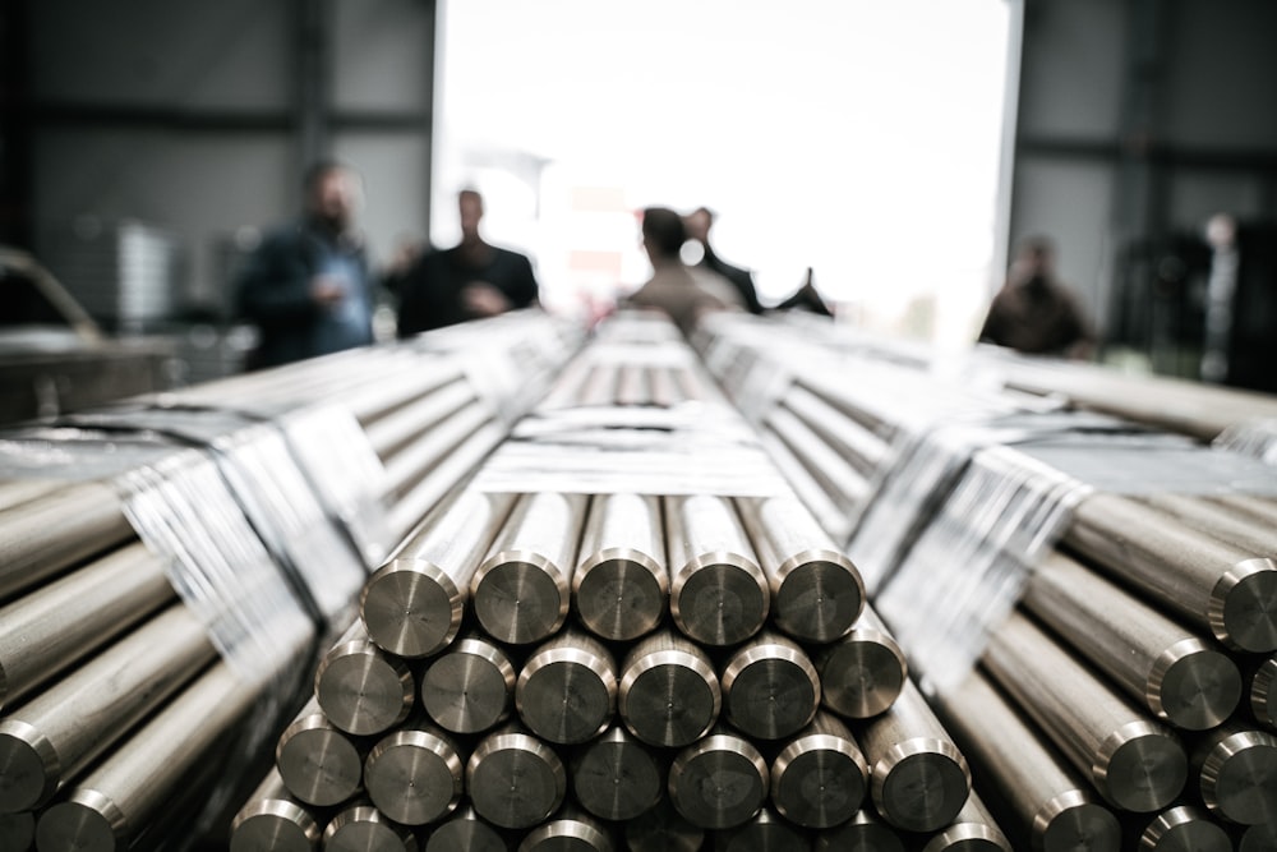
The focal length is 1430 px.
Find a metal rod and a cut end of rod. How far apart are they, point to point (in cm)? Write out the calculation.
Metal rod: at (1134, 644), depth ≈ 75.0 cm
Cut end of rod: at (1140, 768), depth ≈ 72.9 cm
Gap in the image plane ≈ 6.0 cm
Depth gap = 75.0 - 72.9 = 2.1 cm
Total distance = √(gap in the image plane² + depth gap²) = √(6.0² + 2.1²) = 6.4 cm
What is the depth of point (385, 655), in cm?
74.5
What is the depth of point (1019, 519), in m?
0.917
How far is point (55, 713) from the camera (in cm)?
74.3
